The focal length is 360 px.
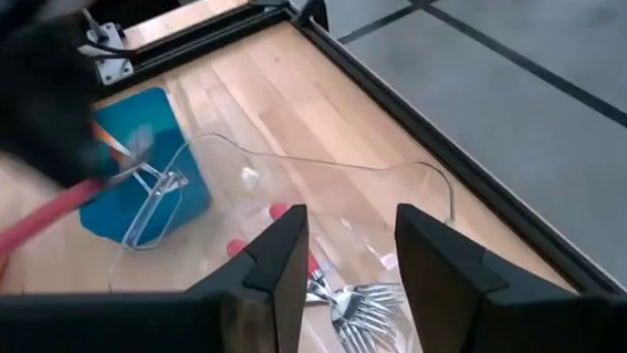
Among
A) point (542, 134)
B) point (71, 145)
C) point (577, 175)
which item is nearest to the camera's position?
point (71, 145)

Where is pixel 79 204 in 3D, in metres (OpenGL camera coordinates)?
(-0.117, -0.014, -0.178)

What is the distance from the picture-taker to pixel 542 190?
50.52 inches

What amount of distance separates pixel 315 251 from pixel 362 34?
72.82 inches

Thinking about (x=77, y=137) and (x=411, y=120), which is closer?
(x=77, y=137)

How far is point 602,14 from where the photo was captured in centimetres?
181.9

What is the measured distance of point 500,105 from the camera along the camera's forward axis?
5.080 ft

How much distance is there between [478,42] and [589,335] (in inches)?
81.62

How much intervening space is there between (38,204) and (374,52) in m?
1.710

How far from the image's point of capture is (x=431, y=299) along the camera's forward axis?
0.267 ft

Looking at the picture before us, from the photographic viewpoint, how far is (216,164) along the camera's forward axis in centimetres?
46.9

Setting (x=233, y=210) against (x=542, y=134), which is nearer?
(x=233, y=210)

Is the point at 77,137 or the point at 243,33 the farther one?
the point at 243,33

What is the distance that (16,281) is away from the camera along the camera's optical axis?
1.332 feet

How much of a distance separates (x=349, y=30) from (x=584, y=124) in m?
1.234

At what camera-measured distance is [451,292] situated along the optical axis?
0.235ft

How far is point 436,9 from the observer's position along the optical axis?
6.687 ft

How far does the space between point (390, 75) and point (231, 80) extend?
1.333m

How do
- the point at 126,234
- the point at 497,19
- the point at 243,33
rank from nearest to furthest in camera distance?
the point at 126,234 → the point at 243,33 → the point at 497,19

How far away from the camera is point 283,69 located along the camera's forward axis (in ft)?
1.863

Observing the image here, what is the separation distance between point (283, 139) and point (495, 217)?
26.9cm

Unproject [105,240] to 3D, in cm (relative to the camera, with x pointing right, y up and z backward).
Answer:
(-24.6, -7.6, -42.3)

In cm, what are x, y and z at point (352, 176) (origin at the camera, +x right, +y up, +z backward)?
(4.6, 0.0, -43.0)
